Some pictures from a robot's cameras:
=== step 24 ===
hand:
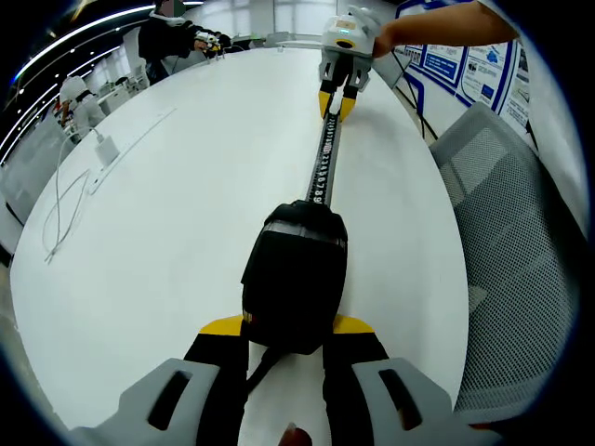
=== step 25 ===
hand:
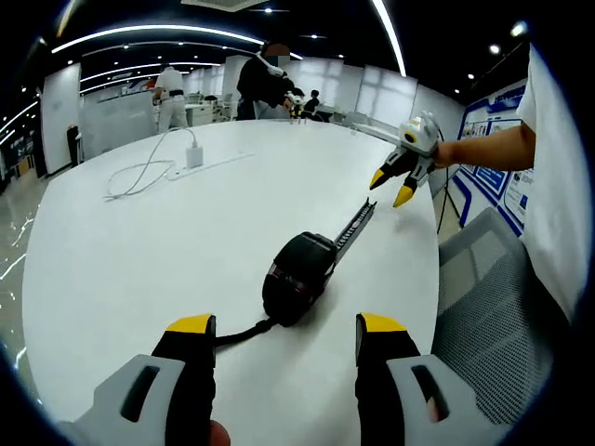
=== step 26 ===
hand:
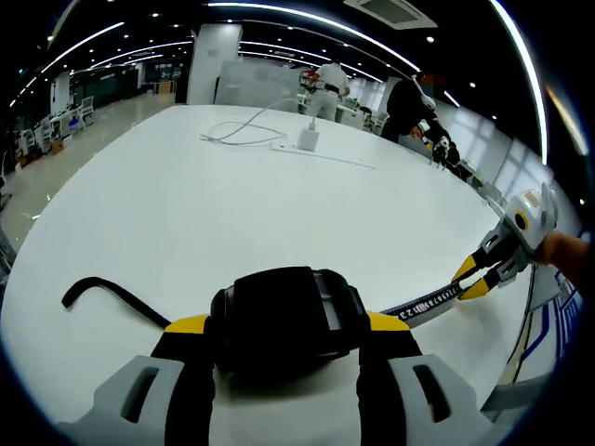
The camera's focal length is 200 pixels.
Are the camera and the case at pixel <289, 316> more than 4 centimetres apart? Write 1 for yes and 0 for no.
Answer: 1
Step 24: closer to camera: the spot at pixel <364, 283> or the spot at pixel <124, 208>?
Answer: spot at pixel <364, 283>
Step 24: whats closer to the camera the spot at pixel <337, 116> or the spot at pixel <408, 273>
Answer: spot at pixel <408, 273>
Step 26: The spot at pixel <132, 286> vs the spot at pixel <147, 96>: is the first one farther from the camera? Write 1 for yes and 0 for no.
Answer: 0
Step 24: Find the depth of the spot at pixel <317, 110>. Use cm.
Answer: 33.3
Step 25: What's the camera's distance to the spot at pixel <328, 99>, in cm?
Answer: 492.8
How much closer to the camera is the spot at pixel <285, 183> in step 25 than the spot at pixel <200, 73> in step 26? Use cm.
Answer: 259.5
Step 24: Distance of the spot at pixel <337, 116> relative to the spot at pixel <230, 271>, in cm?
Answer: 29.0
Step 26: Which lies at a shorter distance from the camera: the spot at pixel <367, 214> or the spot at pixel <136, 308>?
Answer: spot at pixel <136, 308>
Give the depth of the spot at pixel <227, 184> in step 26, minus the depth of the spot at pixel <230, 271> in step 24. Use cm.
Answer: 11.6
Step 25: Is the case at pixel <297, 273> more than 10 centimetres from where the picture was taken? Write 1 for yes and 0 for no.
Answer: 1
